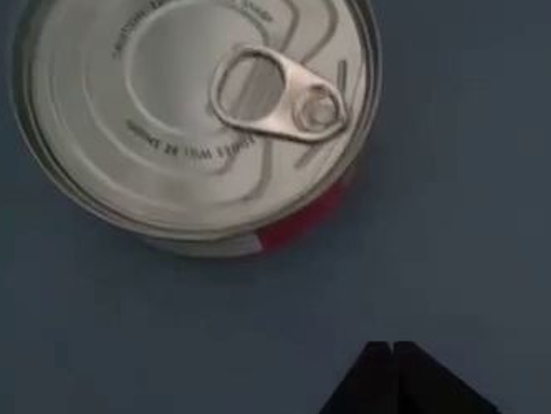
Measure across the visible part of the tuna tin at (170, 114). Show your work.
Real size ≈ 8.2 cm
Edge pixels: (15, 114), (374, 114)
Size in pixels = 374 - 15 = 359 px
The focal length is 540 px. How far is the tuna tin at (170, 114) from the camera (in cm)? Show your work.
Depth = focal length * real size / size in pixels = 540 * 8.2 / 359 = 12.3 cm
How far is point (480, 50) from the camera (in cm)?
16.4
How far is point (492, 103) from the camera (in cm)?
16.2
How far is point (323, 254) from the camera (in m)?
0.152
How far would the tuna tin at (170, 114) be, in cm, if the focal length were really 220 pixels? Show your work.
Depth = focal length * real size / size in pixels = 220 * 8.2 / 359 = 5.0 cm
